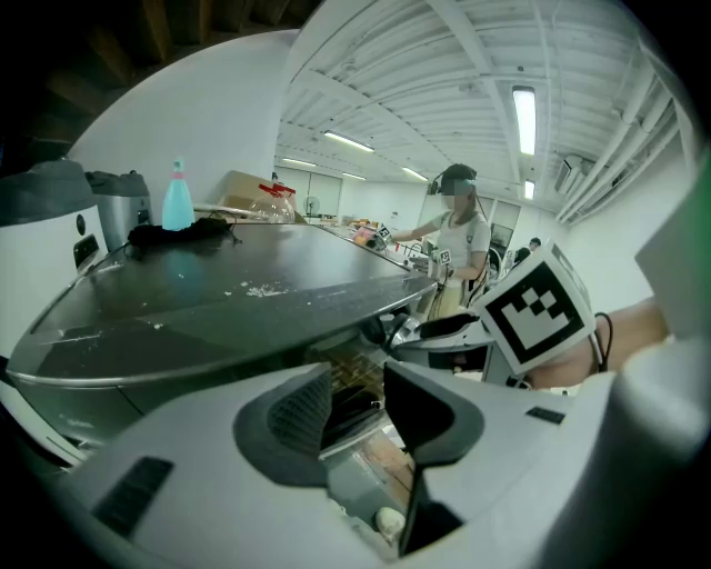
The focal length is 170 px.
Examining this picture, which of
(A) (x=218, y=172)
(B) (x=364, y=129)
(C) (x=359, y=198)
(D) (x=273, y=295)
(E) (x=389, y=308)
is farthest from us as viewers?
(C) (x=359, y=198)

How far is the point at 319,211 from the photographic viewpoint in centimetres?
570.7

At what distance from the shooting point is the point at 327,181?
541.9 cm

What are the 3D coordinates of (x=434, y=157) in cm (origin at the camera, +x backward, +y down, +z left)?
(-324.8, -296.7, -183.7)

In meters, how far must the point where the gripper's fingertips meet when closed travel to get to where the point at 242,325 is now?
0.099

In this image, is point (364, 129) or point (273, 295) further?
point (364, 129)

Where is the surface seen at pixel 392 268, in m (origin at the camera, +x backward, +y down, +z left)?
(-0.303, -0.024, -0.064)

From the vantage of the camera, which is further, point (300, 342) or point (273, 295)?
point (273, 295)

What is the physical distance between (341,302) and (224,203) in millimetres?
1203

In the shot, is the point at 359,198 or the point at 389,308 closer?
the point at 389,308

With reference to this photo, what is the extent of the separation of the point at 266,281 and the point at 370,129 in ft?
12.898

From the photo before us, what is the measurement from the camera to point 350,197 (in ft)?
18.171

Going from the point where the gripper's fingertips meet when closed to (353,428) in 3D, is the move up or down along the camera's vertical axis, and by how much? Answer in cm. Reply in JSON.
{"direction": "down", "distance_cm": 15.7}

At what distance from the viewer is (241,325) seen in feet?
0.369

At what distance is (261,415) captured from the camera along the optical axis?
5.3 centimetres

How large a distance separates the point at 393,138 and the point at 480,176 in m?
2.441

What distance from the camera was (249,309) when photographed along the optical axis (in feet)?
0.430

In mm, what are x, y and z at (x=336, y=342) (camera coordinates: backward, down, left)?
(-138, 53, 19)

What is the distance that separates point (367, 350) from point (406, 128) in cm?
370.9

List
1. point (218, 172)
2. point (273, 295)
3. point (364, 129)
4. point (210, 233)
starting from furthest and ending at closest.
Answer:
point (364, 129) → point (218, 172) → point (210, 233) → point (273, 295)

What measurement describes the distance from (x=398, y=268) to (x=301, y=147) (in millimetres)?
5623

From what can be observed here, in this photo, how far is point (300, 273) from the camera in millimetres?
215

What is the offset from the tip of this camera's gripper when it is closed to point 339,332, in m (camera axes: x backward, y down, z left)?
(-0.025, -0.011, 0.023)

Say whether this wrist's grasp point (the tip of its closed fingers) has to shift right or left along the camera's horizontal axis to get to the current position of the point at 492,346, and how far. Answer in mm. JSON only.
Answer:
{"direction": "right", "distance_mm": 92}

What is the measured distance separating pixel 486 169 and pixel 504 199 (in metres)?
1.859

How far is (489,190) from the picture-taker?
12.701 feet

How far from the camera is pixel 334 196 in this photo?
5.567 m
